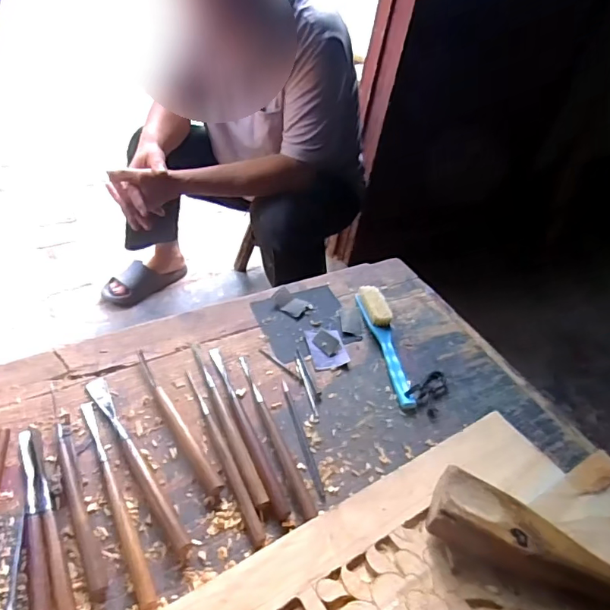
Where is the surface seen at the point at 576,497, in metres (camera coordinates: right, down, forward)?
(0.319, 0.225, 0.580)

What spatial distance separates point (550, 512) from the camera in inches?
22.24

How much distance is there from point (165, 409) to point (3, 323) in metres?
0.986

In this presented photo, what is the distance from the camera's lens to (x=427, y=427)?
67.0 centimetres

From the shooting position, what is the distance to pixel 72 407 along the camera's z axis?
2.004 ft

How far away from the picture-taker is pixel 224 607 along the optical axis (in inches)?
17.05

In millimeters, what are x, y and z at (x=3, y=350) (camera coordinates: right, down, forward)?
(-782, 117, 1282)

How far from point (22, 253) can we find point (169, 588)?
1366 mm

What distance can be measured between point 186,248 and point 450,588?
1.399 metres

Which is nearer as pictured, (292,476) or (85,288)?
(292,476)

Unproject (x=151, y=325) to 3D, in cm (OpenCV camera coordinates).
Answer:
(-22.2, 2.9, 71.4)

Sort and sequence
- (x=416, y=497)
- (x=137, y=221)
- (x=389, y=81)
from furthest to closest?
(x=389, y=81), (x=137, y=221), (x=416, y=497)

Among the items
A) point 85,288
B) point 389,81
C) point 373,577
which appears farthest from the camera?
point 85,288

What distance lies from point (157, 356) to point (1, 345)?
84.8 centimetres

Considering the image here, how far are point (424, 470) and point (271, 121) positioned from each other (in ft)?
2.563

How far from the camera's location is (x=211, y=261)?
1.650 meters

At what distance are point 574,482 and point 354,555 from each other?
0.965 ft

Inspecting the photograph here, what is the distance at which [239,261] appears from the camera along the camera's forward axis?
5.214 ft

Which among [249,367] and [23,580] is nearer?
[23,580]

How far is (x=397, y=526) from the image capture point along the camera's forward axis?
50.6cm

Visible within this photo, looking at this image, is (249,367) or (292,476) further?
(249,367)

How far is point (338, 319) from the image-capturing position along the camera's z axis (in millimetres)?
785

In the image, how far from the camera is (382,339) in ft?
2.481
